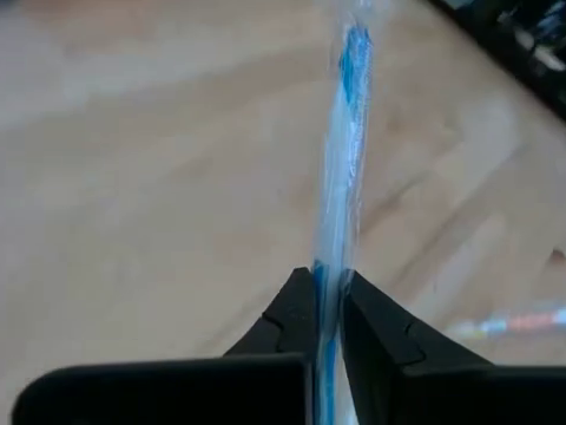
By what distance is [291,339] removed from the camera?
0.066 meters

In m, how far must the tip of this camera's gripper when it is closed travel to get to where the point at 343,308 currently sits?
0.021

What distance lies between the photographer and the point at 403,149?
0.354 meters

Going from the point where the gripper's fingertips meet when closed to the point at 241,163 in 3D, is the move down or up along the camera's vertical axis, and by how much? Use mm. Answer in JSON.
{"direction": "up", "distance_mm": 56}

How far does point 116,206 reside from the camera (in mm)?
238

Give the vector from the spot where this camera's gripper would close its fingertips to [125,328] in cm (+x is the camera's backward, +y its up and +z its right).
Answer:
(-9.4, -4.2, -9.6)

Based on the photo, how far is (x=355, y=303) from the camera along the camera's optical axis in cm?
8.2

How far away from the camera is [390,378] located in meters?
0.060

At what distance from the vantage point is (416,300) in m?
0.272

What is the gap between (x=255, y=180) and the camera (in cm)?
28.2

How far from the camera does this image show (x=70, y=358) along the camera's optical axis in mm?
189

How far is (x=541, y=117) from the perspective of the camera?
47.3 centimetres

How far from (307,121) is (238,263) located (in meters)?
0.151

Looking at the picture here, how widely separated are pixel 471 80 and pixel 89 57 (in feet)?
1.372

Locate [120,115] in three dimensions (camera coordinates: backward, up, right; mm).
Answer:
(-274, 69, -115)

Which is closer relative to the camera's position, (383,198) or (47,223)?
(47,223)

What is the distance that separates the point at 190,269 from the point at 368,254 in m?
0.128

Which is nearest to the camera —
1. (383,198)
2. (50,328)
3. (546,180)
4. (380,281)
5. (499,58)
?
(50,328)

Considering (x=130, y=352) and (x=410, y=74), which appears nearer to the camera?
(x=130, y=352)

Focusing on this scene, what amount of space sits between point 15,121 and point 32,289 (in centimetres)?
11.6

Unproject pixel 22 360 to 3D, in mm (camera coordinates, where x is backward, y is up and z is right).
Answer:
(-183, -71, -124)

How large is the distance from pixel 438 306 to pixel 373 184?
4.26 inches

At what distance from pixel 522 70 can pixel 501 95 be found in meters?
0.088

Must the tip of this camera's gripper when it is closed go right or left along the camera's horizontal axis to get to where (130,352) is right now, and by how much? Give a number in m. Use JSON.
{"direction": "left", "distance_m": 0.092}

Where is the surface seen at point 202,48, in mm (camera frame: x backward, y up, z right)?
(-338, 144, -71)

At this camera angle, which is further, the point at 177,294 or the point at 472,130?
the point at 472,130

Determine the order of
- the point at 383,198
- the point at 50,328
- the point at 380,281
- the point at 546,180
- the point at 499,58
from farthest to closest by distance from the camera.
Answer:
the point at 499,58, the point at 546,180, the point at 383,198, the point at 380,281, the point at 50,328
